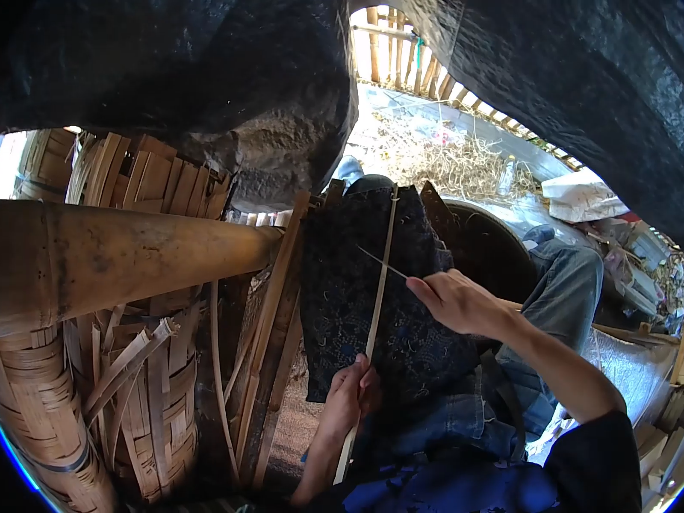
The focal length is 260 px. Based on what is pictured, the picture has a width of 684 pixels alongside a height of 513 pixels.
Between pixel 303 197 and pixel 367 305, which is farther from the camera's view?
pixel 303 197

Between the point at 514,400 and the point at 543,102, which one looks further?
the point at 543,102

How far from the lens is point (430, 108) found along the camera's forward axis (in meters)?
0.925

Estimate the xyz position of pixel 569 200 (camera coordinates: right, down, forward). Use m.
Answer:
(0.986, -0.236, 0.800)

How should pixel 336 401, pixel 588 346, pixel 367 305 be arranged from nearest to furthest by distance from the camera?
pixel 336 401 → pixel 367 305 → pixel 588 346

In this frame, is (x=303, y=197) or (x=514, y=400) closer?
(x=514, y=400)

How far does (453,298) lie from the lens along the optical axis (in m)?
0.298

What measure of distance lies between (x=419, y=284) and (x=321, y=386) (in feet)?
0.691

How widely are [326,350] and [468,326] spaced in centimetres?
20.1

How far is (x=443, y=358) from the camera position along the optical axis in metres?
0.329

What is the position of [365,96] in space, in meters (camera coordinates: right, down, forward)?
(0.091, -0.689, 0.977)

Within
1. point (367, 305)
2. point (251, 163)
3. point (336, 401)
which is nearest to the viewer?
point (336, 401)

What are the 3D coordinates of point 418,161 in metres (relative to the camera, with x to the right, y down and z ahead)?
(0.284, -0.355, 0.906)

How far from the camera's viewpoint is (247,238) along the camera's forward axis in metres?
0.358

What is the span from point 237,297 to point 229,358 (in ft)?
0.491

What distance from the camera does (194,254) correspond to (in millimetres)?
236

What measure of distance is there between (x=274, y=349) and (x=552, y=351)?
0.468 meters

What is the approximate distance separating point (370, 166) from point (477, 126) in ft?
1.642

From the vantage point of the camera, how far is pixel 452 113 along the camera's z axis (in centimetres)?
92.0

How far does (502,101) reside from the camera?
0.461m

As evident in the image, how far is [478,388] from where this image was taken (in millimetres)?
327

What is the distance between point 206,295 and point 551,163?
1.373 meters

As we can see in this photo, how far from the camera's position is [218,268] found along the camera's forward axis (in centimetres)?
29.4
